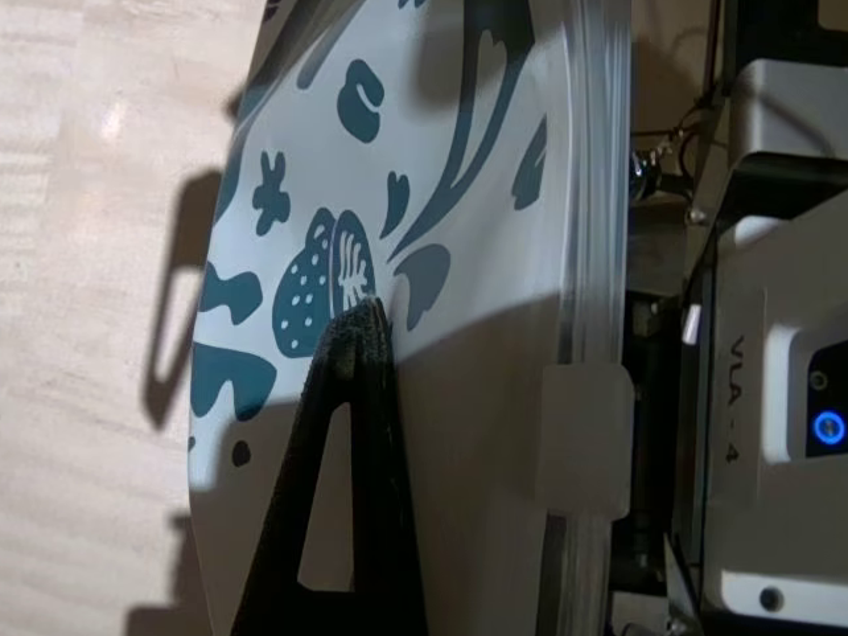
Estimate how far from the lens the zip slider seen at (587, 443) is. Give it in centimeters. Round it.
7

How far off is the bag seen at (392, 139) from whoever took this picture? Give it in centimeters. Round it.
12

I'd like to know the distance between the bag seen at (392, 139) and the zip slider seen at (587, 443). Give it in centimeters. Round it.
7

